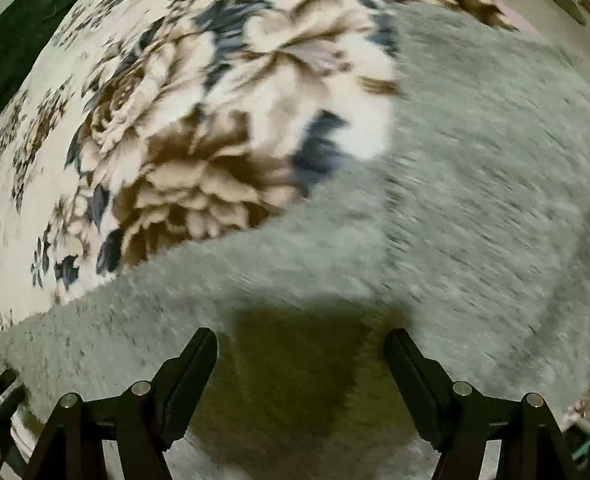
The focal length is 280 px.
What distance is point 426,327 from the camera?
104 millimetres

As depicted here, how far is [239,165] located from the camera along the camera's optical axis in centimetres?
16.5

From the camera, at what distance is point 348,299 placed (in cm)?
11.6

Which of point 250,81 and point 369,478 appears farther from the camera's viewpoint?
point 250,81

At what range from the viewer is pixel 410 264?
0.362 feet

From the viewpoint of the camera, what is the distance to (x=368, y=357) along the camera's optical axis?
4.30 inches

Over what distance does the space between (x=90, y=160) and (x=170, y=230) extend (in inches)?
5.74

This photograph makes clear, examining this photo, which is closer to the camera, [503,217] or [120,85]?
[503,217]

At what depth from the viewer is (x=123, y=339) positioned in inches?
5.66

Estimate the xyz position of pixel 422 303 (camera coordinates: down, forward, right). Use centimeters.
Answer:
(2.6, 10.6, 5.4)

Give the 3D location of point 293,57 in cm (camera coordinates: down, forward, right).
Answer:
(-13.1, 16.6, -0.2)

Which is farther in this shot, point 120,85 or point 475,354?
point 120,85

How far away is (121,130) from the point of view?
7.89 inches

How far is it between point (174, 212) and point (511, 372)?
21.5cm

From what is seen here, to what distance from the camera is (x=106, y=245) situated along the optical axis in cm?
18.6

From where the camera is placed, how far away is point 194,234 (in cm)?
16.6

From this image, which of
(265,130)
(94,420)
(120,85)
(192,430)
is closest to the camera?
(94,420)

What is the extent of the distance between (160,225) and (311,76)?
14.3 cm

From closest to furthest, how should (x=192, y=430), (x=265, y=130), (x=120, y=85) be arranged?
(x=192, y=430) < (x=265, y=130) < (x=120, y=85)

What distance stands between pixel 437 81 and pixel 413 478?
0.681ft

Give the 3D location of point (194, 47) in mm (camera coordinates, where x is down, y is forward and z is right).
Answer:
(-179, 194, -93)

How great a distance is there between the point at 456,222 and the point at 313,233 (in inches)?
2.64

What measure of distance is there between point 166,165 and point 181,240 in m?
0.060
